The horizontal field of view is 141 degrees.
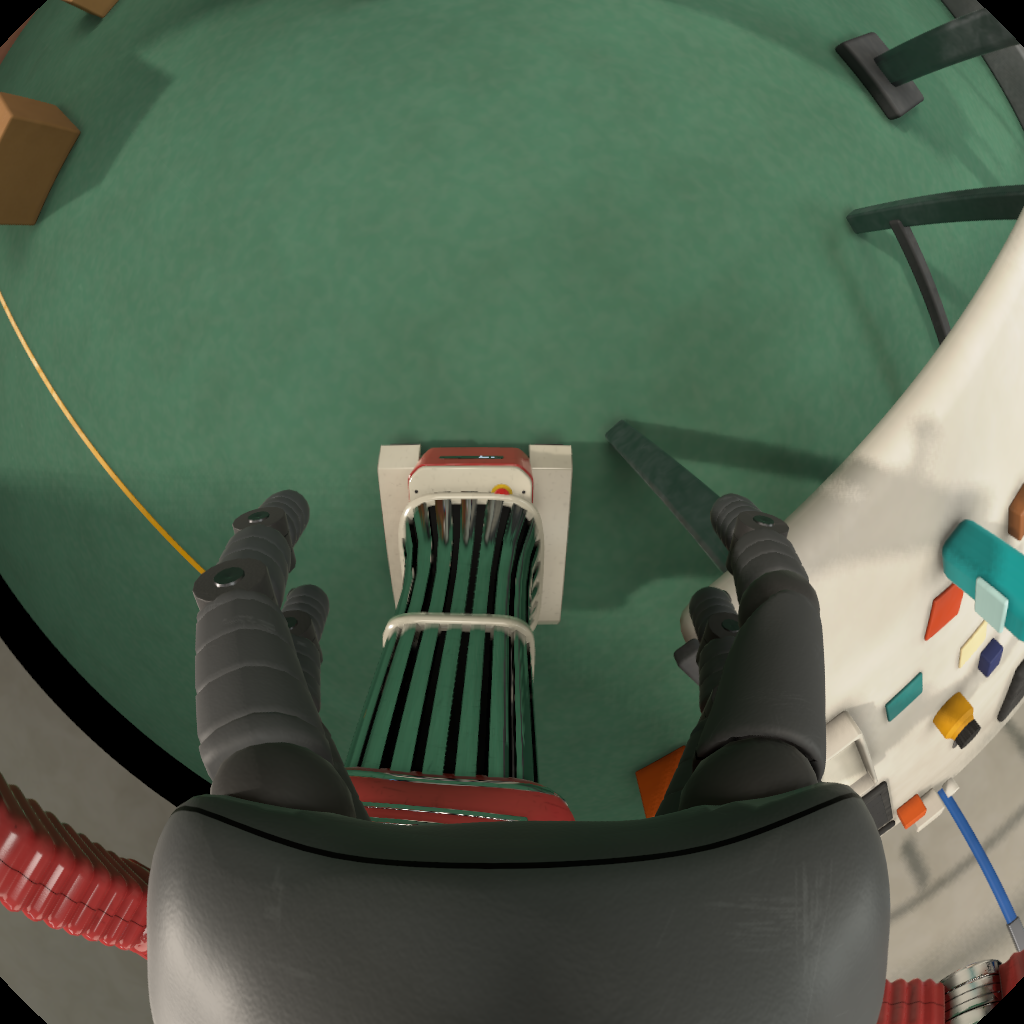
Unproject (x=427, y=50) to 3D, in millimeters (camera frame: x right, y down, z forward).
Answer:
(-235, -1285, 624)

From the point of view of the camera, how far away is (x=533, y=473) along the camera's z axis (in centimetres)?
100.4

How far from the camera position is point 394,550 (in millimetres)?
1086

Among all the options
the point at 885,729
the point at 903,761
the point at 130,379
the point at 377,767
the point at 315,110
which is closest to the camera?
the point at 377,767

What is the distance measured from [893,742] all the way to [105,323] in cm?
250.5

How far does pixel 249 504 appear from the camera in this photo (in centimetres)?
116.8

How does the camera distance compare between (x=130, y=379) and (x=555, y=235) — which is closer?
(x=555, y=235)

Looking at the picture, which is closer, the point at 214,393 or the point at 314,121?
the point at 314,121

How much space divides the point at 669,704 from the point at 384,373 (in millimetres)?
1633

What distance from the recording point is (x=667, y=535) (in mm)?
1222

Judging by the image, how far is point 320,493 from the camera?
1.157 m

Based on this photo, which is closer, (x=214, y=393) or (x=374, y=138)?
(x=374, y=138)

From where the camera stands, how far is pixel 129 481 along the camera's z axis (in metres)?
1.121

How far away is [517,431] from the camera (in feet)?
3.587

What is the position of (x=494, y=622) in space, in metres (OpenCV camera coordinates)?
(-0.028, 0.176, 0.650)

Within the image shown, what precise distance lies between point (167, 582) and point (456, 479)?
55.90 inches

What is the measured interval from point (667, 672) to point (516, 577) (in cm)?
102.8

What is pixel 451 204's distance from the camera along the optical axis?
84.6 centimetres

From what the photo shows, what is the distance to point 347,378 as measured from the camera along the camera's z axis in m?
1.025

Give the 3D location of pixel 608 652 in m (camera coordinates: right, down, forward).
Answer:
(0.346, 0.503, 1.409)

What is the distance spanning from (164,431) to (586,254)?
1.431 meters

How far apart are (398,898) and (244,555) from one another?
8.1cm

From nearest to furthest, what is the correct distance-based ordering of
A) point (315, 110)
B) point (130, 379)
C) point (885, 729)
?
point (885, 729), point (315, 110), point (130, 379)
